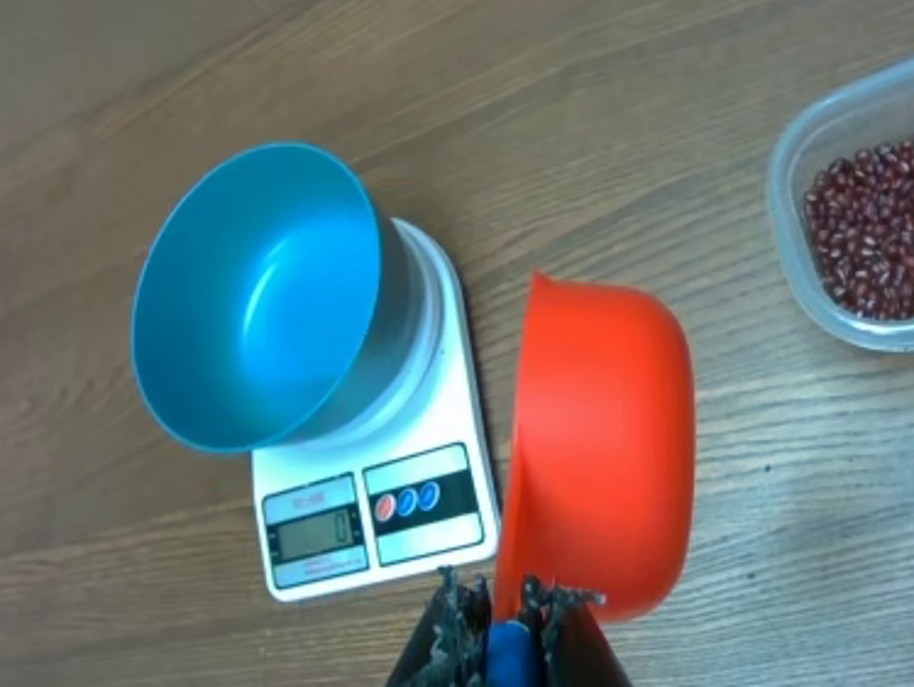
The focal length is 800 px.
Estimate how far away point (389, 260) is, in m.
0.390
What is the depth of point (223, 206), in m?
0.455
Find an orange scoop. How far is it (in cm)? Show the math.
Location: (597, 519)
Edges: (514, 445), (691, 465)
Apparent size = √((691 − 514)² + (465 − 445)²) = 178 px
Physical size ≈ 2.7 cm
Depth = focal length × physical size ÷ apparent size = 800 × 2.7 ÷ 178 = 12.1 cm
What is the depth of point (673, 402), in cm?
11.9
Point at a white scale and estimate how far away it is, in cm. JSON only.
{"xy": [375, 495], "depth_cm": 44.7}
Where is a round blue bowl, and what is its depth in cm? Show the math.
Location: (272, 304)
Edges: (272, 145), (272, 443)
Apparent size = 443 − 145 = 298 px
Physical size ≈ 16.4 cm
Depth = focal length × physical size ÷ apparent size = 800 × 16.4 ÷ 298 = 44.0 cm
